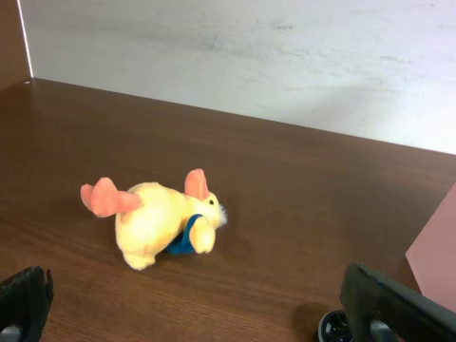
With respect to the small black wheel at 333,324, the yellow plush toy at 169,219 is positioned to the left in the frame.
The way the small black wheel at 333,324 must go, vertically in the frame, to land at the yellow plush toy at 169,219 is up.
